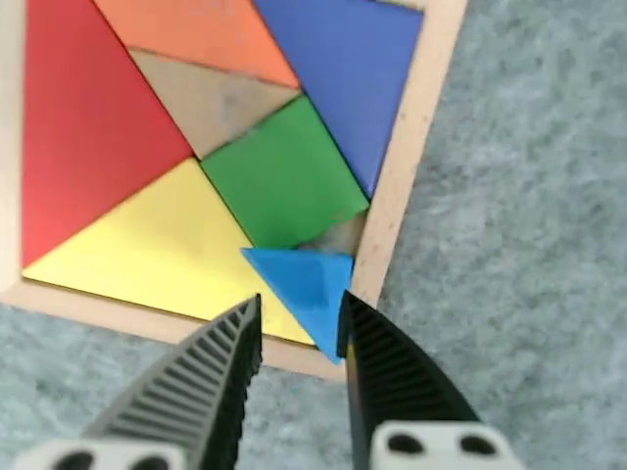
Straight-line distance, the small light-blue triangle at (x=305, y=274) to the square wooden tray at (x=407, y=166)?
about 44mm
closest to cam between the point at (x=438, y=428) and the small light-blue triangle at (x=305, y=274)?
the point at (x=438, y=428)
When you look at this picture and think about how far things are from the camera, which would you say is nearer, the point at (x=401, y=418) or the square wooden tray at (x=407, y=166)?
the point at (x=401, y=418)
What's the range from the camera to the point at (x=39, y=150)?
about 128mm
